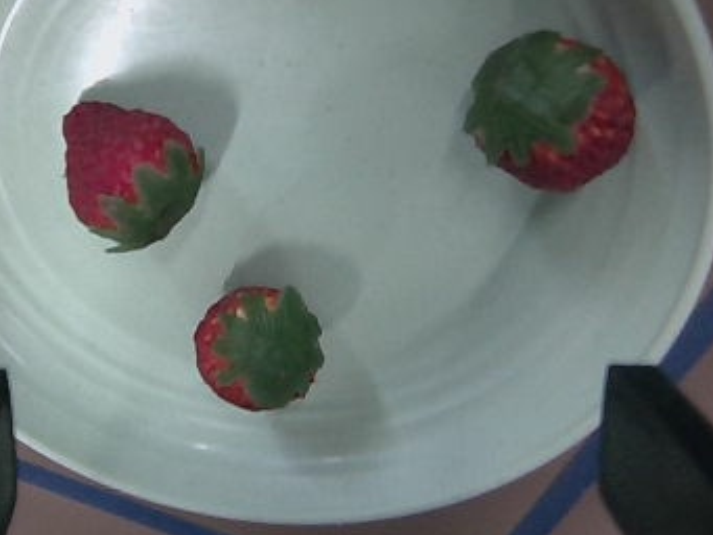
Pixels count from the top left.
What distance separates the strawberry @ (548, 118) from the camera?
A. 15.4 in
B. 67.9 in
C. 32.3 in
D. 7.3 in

D.

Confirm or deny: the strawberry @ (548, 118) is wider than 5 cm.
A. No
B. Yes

A.

